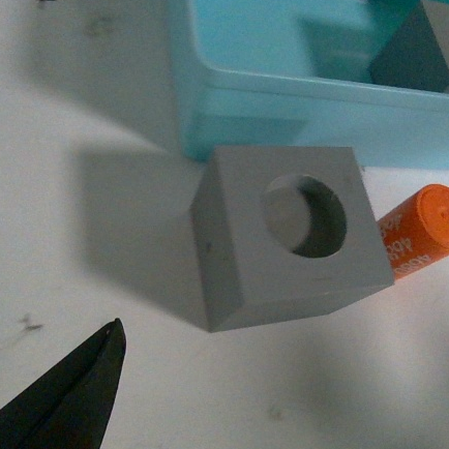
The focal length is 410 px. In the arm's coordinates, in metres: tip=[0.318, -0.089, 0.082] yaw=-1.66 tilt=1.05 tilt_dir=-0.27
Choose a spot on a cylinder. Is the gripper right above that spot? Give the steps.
Cylinder: at (428, 230)
Going straight down, the gripper lands at: (171, 402)
Error right in the image ≈ 0.128 m
Error up in the image ≈ 0.093 m
Image right, in the arm's axes = (cos(yaw), sin(yaw)) = (cos(-1.66), sin(-1.66)) = (-0.089, -0.996)
Image up, in the arm's axes = (-sin(yaw), cos(yaw)) = (0.996, -0.089)
Move = error right × image right + error up × image up = 0.128 × (-0.089, -0.996) + 0.093 × (0.996, -0.089) = (0.081, -0.136) m
New position = tip + move = (0.318, -0.089) + (0.081, -0.136) = (0.399, -0.225) m
Distance to move = √(0.081² + (-0.136)²) = 0.158 m
Lined up (within 0.02 m)? 0.158 ≥ 0.02, so no
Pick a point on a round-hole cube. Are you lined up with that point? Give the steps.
Round-hole cube: at (285, 233)
Going straight down, the gripper lands at: (171, 402)
Error right in the image ≈ 0.042 m
Error up in the image ≈ 0.081 m
Image right, in the arm's axes = (cos(yaw), sin(yaw)) = (cos(-1.66), sin(-1.66)) = (-0.089, -0.996)
Image up, in the arm's axes = (-sin(yaw), cos(yaw)) = (0.996, -0.089)
Move = error right × image right + error up × image up = 0.042 × (-0.089, -0.996) + 0.081 × (0.996, -0.089) = (0.077, -0.049) m
New position = tip + move = (0.318, -0.089) + (0.077, -0.049) = (0.395, -0.138) m
Distance to move = √(0.077² + (-0.049)²) = 0.091 m
Lined up (within 0.02 m)? 0.091 ≥ 0.02, so no
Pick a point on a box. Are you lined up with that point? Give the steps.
Box: at (227, 99)
Going straight down, the gripper lands at: (171, 402)
Error right in the image ≈ 0.001 m
Error up in the image ≈ 0.154 m
Image right, in the arm's axes = (cos(yaw), sin(yaw)) = (cos(-1.66), sin(-1.66)) = (-0.089, -0.996)
Image up, in the arm's axes = (-sin(yaw), cos(yaw)) = (0.996, -0.089)
Move = error right × image right + error up × image up = 0.001 × (-0.089, -0.996) + 0.154 × (0.996, -0.089) = (0.153, -0.015) m
New position = tip + move = (0.318, -0.089) + (0.153, -0.015) = (0.471, -0.104) m
Distance to move = √(0.153² + (-0.015)²) = 0.154 m
Lined up (within 0.02 m)? 0.154 ≥ 0.02, so no
